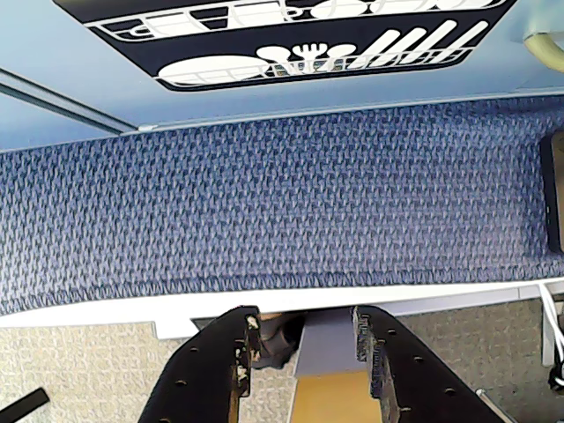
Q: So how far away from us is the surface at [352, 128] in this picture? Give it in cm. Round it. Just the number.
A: 25
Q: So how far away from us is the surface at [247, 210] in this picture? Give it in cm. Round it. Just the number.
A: 25
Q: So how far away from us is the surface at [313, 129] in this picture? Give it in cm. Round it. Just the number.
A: 25
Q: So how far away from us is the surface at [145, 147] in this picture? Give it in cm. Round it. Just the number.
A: 25
